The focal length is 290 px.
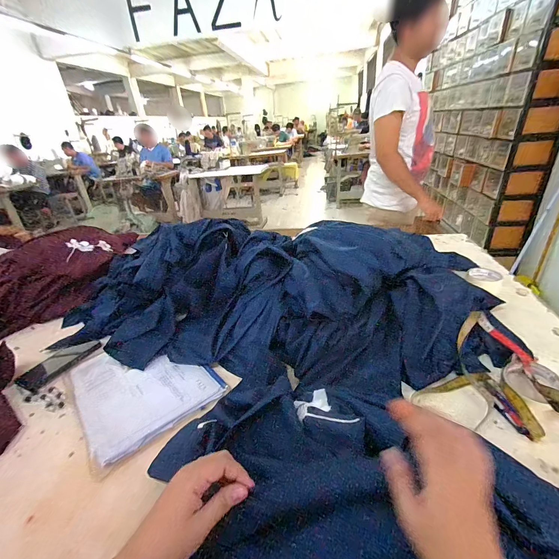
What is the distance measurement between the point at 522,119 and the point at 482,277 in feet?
4.858

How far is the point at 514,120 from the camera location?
1.694 metres

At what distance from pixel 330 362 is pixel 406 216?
3.698 ft

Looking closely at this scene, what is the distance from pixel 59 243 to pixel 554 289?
8.048ft

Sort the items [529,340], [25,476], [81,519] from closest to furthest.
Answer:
[81,519] → [25,476] → [529,340]

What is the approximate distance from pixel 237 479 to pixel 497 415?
17.32 inches

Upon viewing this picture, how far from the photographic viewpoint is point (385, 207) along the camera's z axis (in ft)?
4.667

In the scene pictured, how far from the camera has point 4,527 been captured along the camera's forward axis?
1.312 feet

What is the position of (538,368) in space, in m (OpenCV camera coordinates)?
(0.464, 0.159, 0.519)

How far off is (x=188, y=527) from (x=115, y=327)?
0.596 m

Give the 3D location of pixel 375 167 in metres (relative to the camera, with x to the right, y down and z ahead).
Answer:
(0.469, -0.546, 1.415)

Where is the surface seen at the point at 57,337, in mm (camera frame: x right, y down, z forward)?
(-591, 154, 773)

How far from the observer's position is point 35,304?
0.858 m

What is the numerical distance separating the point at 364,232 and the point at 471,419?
1.572 ft

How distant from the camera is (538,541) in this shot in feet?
0.922

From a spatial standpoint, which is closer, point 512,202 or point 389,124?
point 389,124

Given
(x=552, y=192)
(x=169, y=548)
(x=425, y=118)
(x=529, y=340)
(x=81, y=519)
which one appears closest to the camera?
(x=169, y=548)

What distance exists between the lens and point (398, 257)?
0.711 meters

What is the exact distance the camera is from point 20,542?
0.384 meters

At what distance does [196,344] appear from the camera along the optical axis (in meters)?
0.656

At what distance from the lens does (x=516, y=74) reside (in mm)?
1661

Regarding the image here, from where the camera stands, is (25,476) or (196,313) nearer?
(25,476)

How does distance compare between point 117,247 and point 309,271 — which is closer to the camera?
point 309,271
